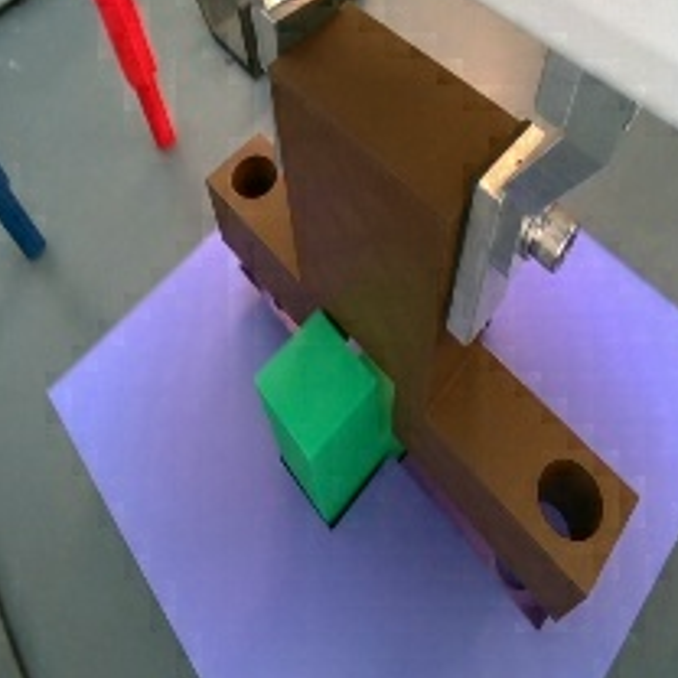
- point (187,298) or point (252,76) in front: point (187,298)
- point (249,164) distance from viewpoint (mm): 232
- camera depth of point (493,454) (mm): 168
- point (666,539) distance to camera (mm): 195
